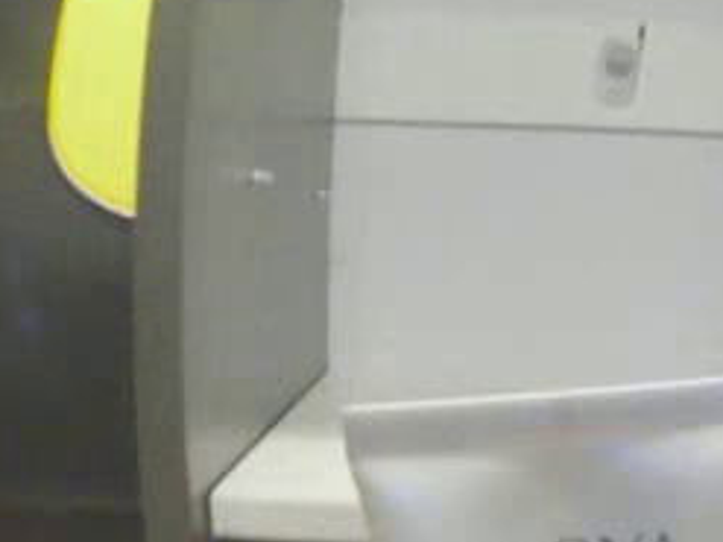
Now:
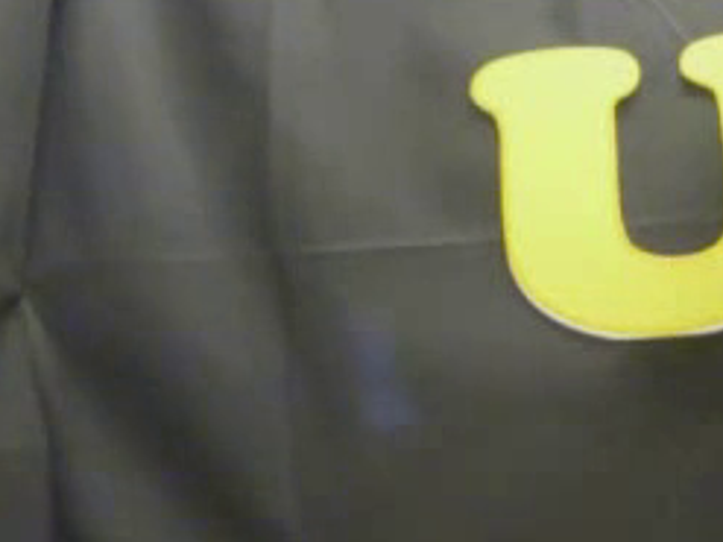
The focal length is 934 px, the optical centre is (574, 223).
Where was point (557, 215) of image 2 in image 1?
[97, 80]
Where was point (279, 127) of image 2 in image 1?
out of view
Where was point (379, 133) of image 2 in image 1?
out of view
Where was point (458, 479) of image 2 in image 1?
out of view
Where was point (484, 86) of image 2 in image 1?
out of view
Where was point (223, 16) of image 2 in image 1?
out of view
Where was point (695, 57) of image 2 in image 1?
out of view
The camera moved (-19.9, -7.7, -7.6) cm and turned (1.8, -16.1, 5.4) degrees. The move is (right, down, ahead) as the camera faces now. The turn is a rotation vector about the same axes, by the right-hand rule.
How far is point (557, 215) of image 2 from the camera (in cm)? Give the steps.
In image 1: (97, 80)
Lens distortion: too large to triangulate
Estimated depth ≈ 94.8 cm
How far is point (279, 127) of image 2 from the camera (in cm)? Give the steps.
In image 1: out of view, so can't triangulate
Estimated depth ≈ 98.9 cm
